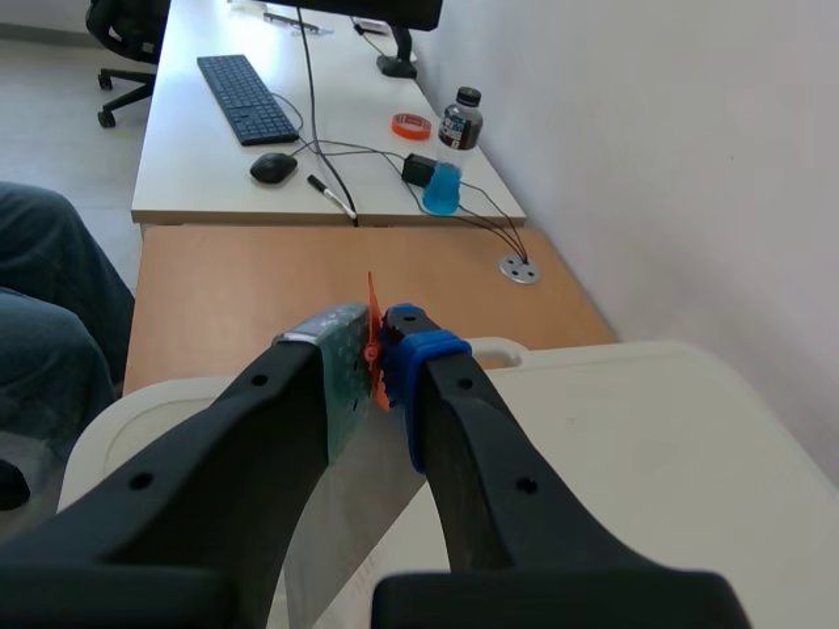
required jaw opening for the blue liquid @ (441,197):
57 mm
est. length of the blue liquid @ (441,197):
89 mm
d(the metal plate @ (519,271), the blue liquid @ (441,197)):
200 mm
